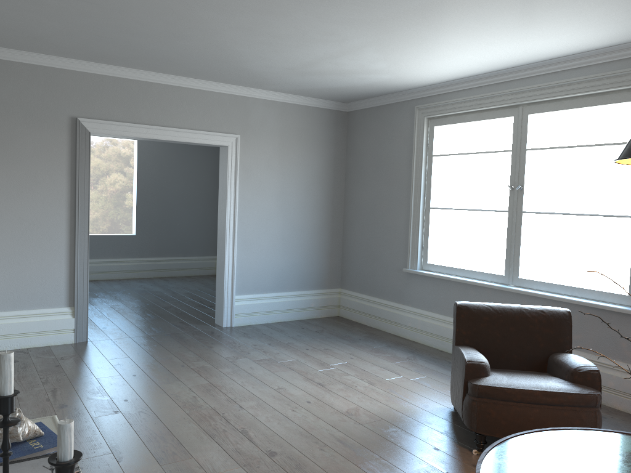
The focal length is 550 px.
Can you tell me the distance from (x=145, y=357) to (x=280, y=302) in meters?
2.01

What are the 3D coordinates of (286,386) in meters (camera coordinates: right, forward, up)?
(-0.23, 4.36, -1.23)

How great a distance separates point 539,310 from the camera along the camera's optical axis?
151 inches

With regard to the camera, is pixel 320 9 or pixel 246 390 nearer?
pixel 320 9

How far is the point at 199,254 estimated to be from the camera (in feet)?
33.9

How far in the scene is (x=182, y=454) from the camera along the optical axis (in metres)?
3.14

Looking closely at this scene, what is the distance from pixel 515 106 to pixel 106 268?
718cm

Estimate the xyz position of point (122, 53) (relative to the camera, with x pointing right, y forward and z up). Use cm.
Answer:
(-172, 488, 161)

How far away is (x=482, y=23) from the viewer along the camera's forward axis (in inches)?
147

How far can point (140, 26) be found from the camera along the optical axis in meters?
4.07

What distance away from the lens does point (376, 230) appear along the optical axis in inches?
259

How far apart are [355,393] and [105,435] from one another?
1833 millimetres

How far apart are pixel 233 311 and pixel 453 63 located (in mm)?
3564

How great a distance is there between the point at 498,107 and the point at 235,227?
10.1 feet

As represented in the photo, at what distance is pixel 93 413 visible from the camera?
3681mm

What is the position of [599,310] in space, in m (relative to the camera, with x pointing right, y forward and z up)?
(2.23, 4.29, -0.61)

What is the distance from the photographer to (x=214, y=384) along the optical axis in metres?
4.34

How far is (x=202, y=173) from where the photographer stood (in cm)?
1025

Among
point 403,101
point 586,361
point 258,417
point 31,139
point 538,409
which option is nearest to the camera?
point 538,409

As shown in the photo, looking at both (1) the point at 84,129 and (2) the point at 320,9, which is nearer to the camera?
(2) the point at 320,9

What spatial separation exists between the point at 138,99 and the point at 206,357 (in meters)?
2.70

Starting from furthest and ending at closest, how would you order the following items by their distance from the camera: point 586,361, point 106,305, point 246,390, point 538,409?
point 106,305 > point 246,390 > point 586,361 > point 538,409
